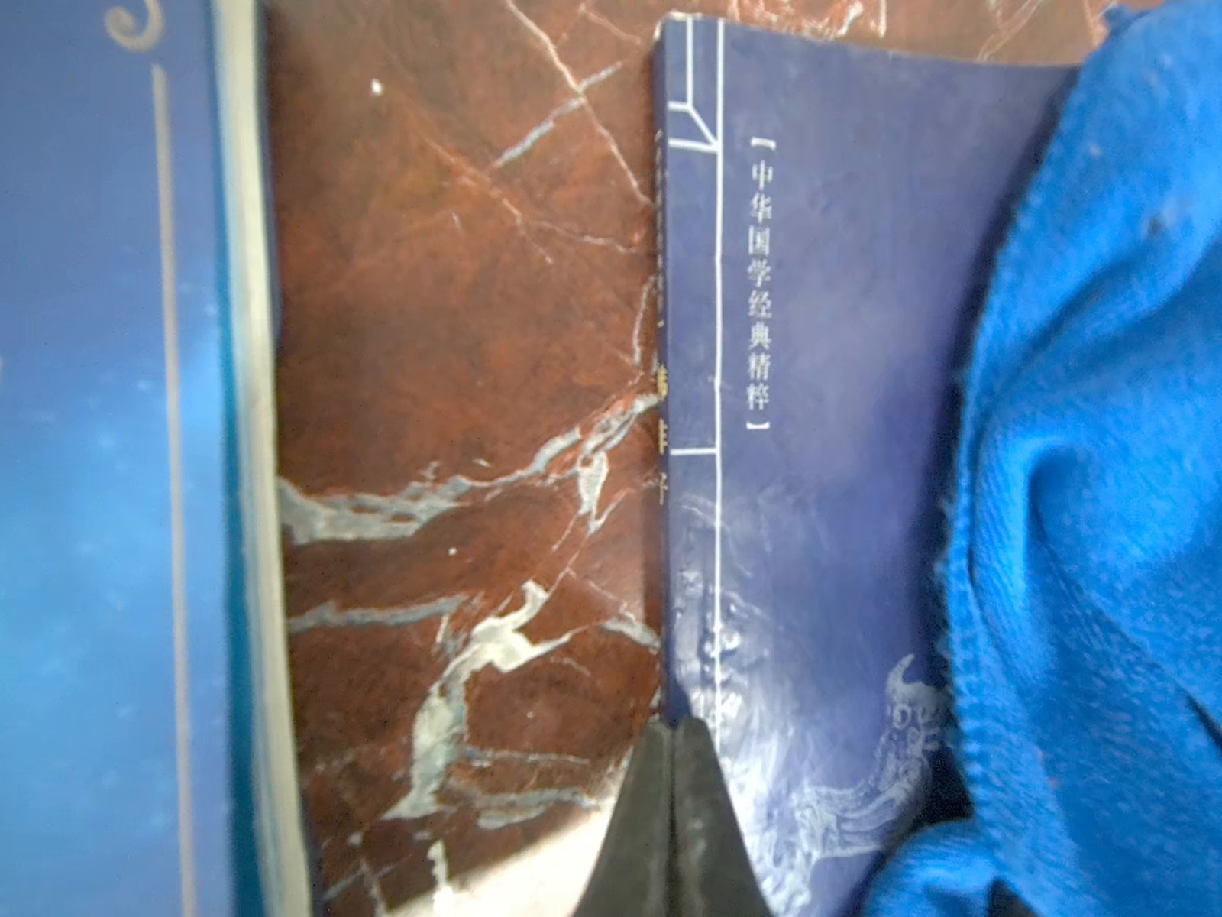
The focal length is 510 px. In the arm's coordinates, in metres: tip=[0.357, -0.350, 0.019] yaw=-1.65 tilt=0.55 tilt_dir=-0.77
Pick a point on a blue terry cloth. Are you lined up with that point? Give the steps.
Blue terry cloth: pixel (1178, 555)
Spot straight below the gripper: (657, 718)
Offset right in the image ≈ 0.092 m
Offset up in the image ≈ 0.032 m
Image right, in the arm's axes = (cos(yaw), sin(yaw)) = (cos(-1.65), sin(-1.65)) = (-0.079, -0.997)
Image up, in the arm's axes = (-sin(yaw), cos(yaw)) = (0.997, -0.079)
Move = offset right × image right + offset up × image up = 0.092 × (-0.079, -0.997) + 0.032 × (0.997, -0.079) = (0.025, -0.094) m
Goal = tip + move = (0.357, -0.350) + (0.025, -0.094) = (0.382, -0.444) m
Length of the move = √(0.025² + (-0.094)²) = 0.097 m
Lined up (within 0.02 m)? 0.097 ≥ 0.02, so no
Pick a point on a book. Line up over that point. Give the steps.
Book: pixel (847, 163)
Spot straight below the gripper: (657, 718)
Offset right in the image ≈ 0.037 m
Offset up in the image ≈ 0.104 m
Image right, in the arm's axes = (cos(yaw), sin(yaw)) = (cos(-1.65), sin(-1.65)) = (-0.079, -0.997)
Image up, in the arm's axes = (-sin(yaw), cos(yaw)) = (0.997, -0.079)
Move = offset right × image right + offset up × image up = 0.037 × (-0.079, -0.997) + 0.104 × (0.997, -0.079) = (0.101, -0.045) m
Goal = tip + move = (0.357, -0.350) + (0.101, -0.045) = (0.458, -0.395) m
Length of the move = √(0.101² + (-0.045)²) = 0.111 m
Lined up before the move (within 0.02 m)? 0.111 ≥ 0.02, so no
